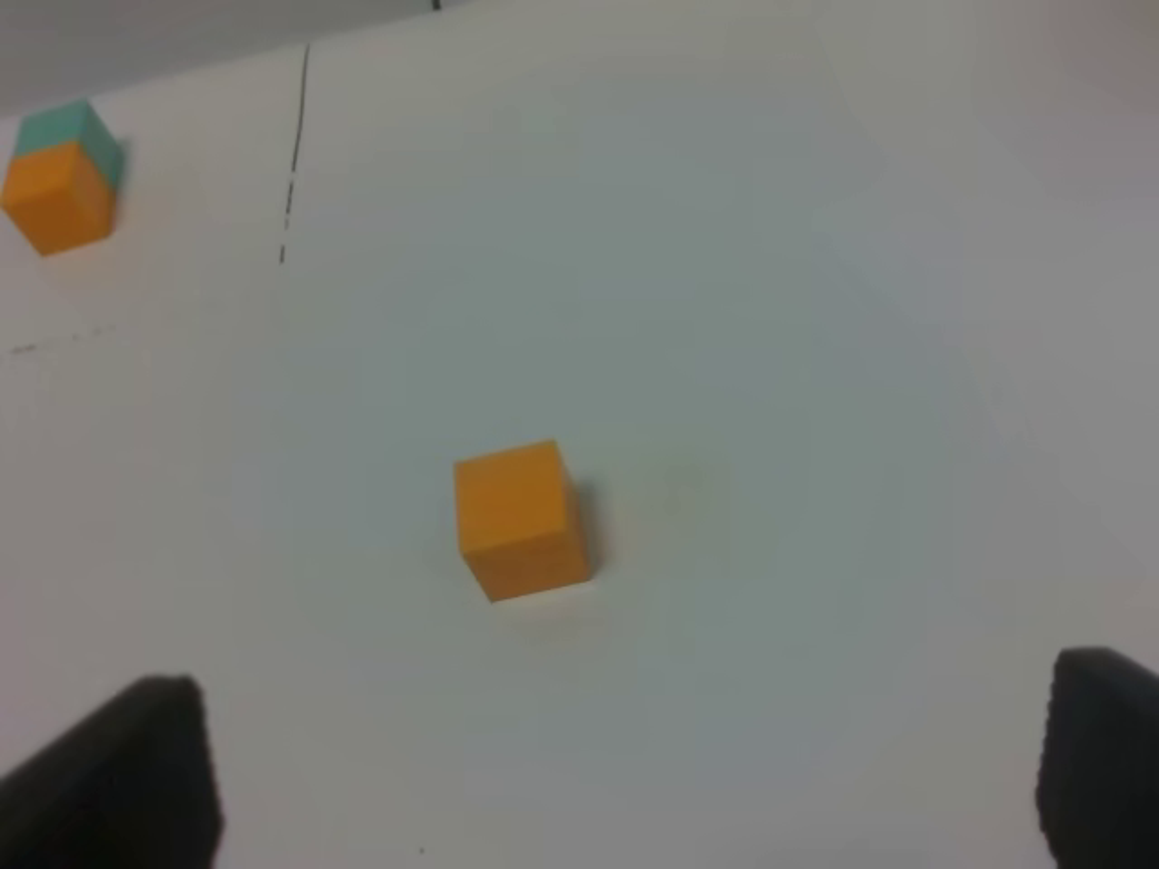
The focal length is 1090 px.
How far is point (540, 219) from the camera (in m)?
0.548
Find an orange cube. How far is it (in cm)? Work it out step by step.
Pixel: (522, 518)
Edges: (500, 451), (535, 593)
Size in the image = sqrt((535 - 500)^2 + (593 - 451)^2) = 146 px
Physical size ≈ 5.4 cm
Depth = focal length * physical size / size in the image = 1090 * 5.4 / 146 = 40.3 cm
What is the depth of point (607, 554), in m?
0.413
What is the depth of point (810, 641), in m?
0.375
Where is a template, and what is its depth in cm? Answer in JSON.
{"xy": [58, 181], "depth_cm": 59.0}
